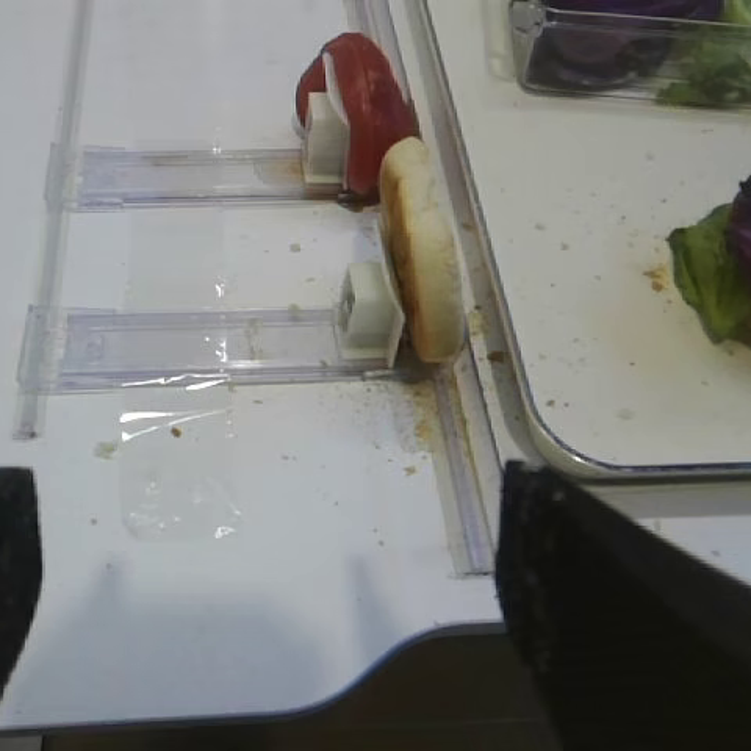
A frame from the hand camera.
Next target the red slice near x=379, y=113: what gripper-frame move gets the fingertips there?
1) left 5.2 cm / down 4.0 cm / forward 24.5 cm 2) left 5.2 cm / up 4.0 cm / forward 24.5 cm 3) right 5.2 cm / down 4.0 cm / forward 24.5 cm 4) right 5.2 cm / up 4.0 cm / forward 24.5 cm
4)

